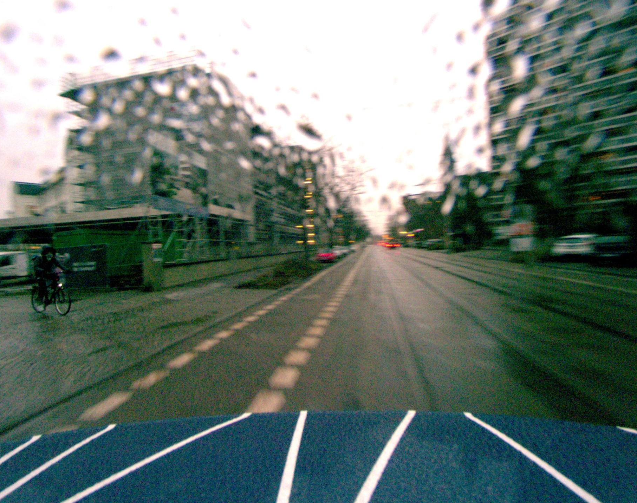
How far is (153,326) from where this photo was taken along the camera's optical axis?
7638mm

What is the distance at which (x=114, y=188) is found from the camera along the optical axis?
3350 cm

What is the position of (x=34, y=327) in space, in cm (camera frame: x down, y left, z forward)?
(189, 707, 763)

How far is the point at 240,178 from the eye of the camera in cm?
4009

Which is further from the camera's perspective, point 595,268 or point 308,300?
point 595,268

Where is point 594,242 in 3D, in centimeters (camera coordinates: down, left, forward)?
(-41, -1263, 1530)

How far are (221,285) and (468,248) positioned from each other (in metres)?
33.6

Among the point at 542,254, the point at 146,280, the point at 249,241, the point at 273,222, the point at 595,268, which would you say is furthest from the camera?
the point at 273,222

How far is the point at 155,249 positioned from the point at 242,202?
93.9ft

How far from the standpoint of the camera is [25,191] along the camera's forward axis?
72105 mm

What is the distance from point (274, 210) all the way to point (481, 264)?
3943cm

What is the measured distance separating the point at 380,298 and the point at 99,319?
7680 mm

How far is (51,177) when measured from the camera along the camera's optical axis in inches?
2651

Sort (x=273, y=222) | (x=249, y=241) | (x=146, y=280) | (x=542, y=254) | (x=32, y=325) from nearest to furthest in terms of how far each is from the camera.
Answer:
(x=32, y=325), (x=146, y=280), (x=542, y=254), (x=249, y=241), (x=273, y=222)

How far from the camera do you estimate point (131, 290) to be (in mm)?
12431

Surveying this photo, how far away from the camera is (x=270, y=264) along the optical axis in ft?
87.9

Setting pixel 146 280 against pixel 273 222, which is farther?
pixel 273 222

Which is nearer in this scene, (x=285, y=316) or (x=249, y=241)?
(x=285, y=316)

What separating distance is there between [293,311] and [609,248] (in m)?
14.9

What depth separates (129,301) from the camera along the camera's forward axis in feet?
35.9

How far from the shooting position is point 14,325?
7670mm

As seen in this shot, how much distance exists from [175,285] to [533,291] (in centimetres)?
1315

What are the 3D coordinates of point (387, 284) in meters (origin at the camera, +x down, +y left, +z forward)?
(1.25, -2.57, 12.17)
